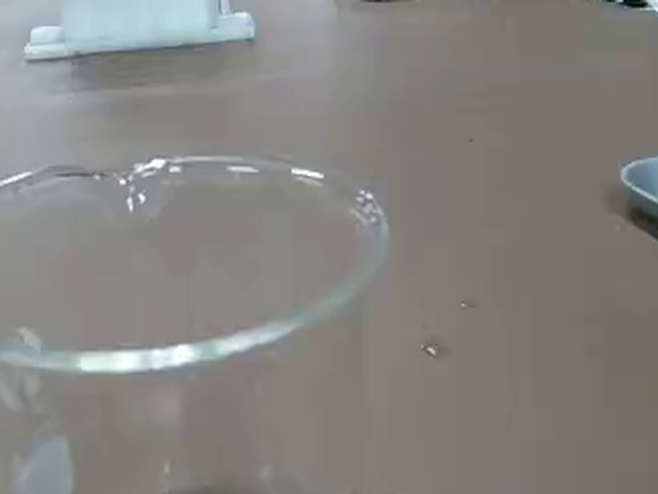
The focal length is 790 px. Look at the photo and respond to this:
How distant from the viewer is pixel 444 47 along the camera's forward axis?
0.677 meters

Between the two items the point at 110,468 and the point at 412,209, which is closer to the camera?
the point at 110,468

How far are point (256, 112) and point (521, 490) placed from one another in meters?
0.372

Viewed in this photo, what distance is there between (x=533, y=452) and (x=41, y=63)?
634 mm

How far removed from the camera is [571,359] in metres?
0.262

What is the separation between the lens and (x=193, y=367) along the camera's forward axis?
0.659 ft

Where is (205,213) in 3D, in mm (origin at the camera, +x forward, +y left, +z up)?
(179, 29, 8)

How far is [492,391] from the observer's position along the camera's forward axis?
247 millimetres

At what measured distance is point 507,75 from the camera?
578 mm

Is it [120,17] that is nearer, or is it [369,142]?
[369,142]

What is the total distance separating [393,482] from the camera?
21.2 cm

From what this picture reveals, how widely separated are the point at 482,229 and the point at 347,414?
0.457 ft

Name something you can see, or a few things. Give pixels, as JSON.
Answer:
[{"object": "beaker", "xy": [150, 430]}]

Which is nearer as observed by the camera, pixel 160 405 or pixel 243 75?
pixel 160 405

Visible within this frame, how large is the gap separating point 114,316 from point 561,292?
0.578 feet

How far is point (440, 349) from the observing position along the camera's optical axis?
26.8cm

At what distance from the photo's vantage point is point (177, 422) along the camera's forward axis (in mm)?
200

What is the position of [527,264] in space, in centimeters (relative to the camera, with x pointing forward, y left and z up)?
(32.2, -7.7, -0.7)
